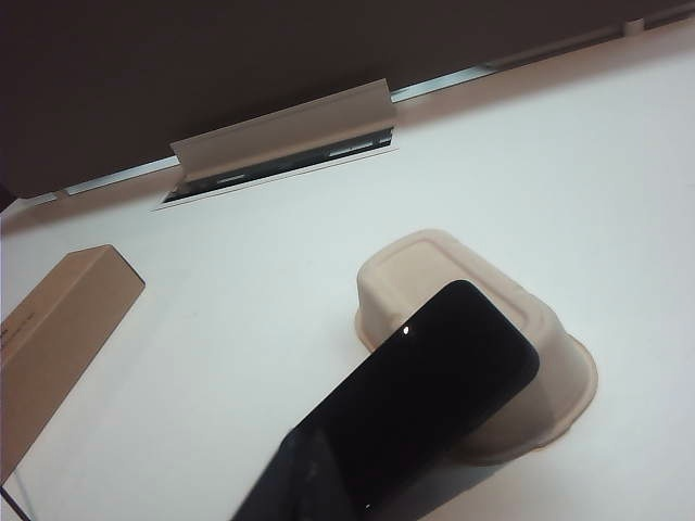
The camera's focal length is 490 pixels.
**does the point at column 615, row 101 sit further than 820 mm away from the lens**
no

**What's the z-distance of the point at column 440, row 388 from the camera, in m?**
Somewhere near 0.259 m.

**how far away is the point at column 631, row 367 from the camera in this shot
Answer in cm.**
About 29.8 cm from the camera.

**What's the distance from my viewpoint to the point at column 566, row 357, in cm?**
Maybe 28.7 cm.

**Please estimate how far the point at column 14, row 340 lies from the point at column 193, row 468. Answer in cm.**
My estimate is 23.1 cm.

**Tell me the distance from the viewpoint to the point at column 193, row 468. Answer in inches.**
Maybe 14.0 in.

